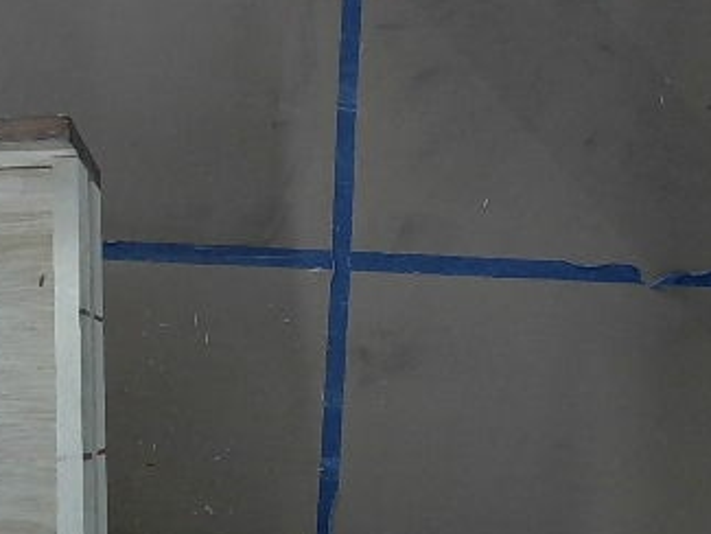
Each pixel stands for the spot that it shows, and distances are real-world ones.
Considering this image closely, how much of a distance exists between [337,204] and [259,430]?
12.3 cm

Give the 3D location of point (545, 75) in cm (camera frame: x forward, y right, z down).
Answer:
(53.8, 9.7, -9.9)

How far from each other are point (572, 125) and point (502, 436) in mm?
164

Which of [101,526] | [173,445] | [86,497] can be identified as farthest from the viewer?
[173,445]

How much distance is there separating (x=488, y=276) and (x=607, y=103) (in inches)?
4.26

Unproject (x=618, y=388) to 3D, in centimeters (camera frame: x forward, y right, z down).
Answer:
(53.9, 13.4, 6.2)

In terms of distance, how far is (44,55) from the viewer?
1.670ft

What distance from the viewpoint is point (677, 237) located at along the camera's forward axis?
21.41 inches

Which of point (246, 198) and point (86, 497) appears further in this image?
point (246, 198)

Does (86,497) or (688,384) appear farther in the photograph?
(688,384)

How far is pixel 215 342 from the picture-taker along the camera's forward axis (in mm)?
517

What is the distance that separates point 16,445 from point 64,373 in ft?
0.184

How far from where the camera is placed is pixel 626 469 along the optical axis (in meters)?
0.539

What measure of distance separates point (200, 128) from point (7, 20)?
4.45 inches

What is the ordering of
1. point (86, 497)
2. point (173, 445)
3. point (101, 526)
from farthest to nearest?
1. point (173, 445)
2. point (101, 526)
3. point (86, 497)

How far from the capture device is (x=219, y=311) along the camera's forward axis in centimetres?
51.7

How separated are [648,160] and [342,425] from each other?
8.21 inches

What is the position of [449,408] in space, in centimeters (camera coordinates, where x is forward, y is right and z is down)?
(53.0, 4.8, 7.2)

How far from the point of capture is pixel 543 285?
536mm

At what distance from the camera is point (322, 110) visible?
52.5 centimetres

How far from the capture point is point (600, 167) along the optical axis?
54.0 centimetres

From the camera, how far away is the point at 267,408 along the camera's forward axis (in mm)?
520

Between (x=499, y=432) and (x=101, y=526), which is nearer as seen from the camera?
(x=101, y=526)
